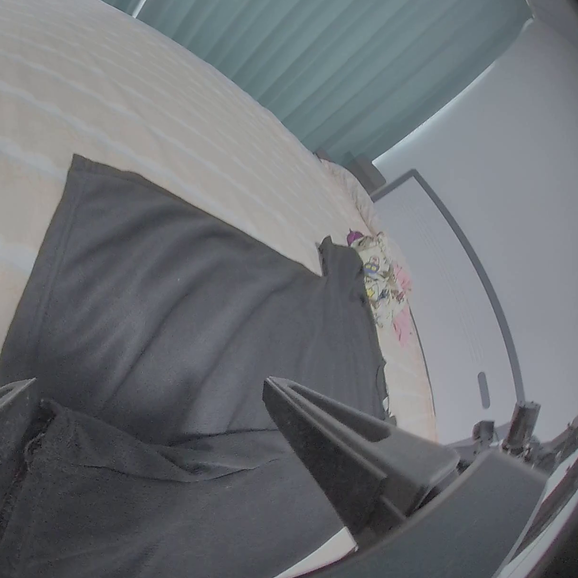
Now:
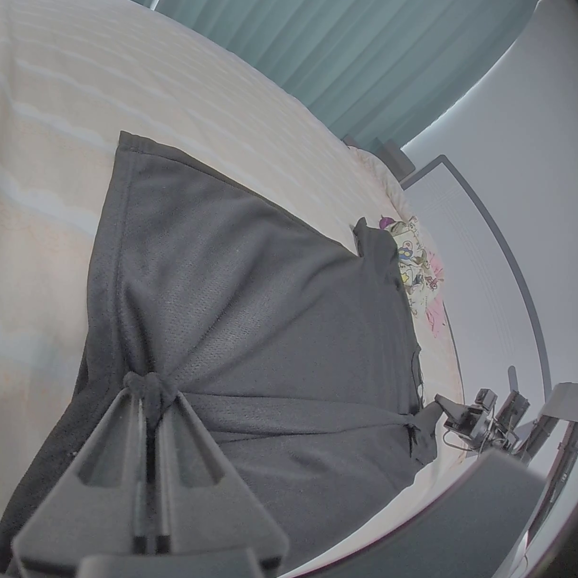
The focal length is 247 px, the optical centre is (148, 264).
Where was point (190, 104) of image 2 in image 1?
[155, 121]
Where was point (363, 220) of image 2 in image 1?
[328, 238]
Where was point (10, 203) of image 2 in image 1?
out of view
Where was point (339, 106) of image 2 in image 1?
[314, 120]
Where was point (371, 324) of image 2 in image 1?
[332, 346]
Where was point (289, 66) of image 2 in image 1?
[269, 77]
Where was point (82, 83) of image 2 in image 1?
[40, 100]
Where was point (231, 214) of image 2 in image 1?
[183, 239]
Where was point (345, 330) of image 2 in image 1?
[303, 357]
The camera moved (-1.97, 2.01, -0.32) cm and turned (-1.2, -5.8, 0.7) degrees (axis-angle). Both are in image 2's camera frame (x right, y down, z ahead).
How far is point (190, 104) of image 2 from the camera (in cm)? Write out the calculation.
Same point in image 1: (155, 121)
Lens distortion: too large to triangulate
Depth ≈ 29.0 cm
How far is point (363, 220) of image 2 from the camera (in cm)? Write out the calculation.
Same point in image 1: (328, 238)
Lens distortion: too large to triangulate
Depth ≈ 36.2 cm
